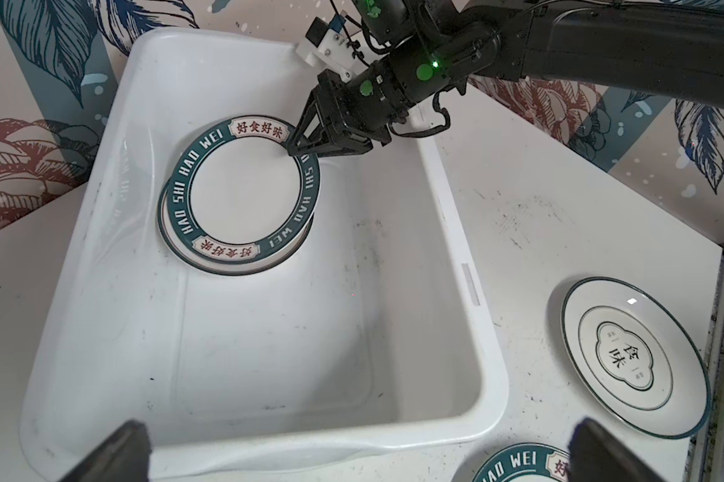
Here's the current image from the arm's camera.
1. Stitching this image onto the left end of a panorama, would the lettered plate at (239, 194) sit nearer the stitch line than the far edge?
no
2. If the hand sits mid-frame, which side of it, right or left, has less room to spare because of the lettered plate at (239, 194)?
left
